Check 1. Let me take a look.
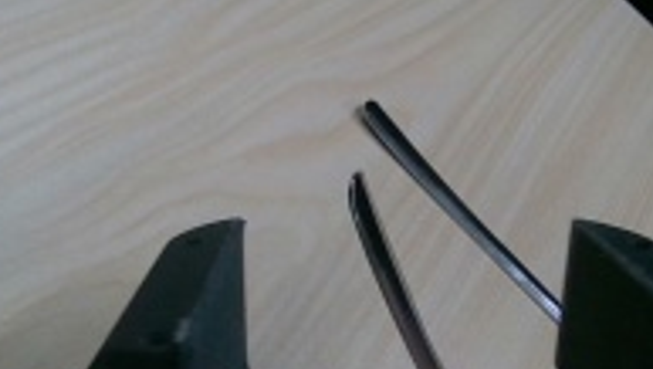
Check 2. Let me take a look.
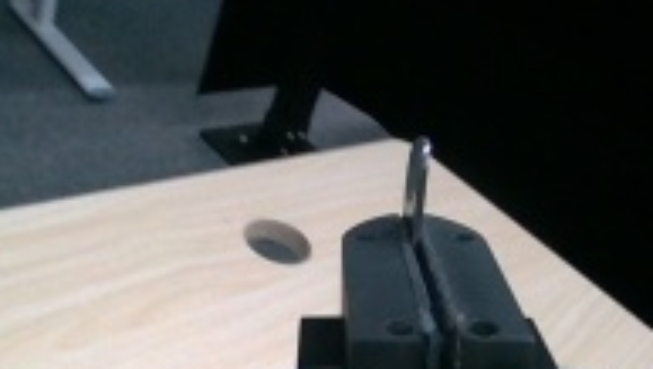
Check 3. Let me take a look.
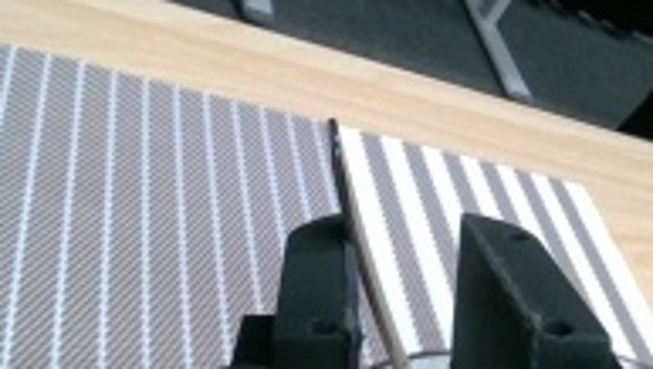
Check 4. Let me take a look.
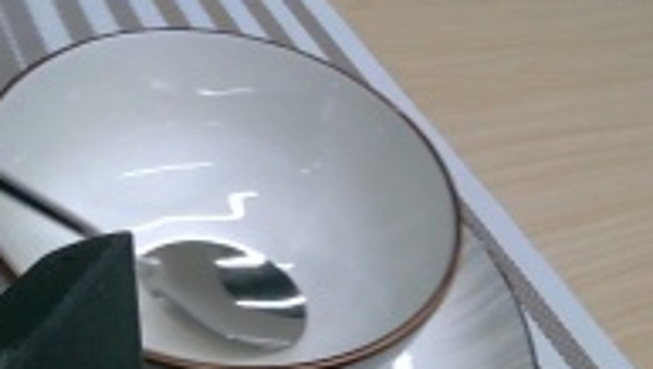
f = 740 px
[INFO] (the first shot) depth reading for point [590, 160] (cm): 28
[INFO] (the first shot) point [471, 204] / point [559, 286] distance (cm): 4
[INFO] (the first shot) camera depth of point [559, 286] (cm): 23
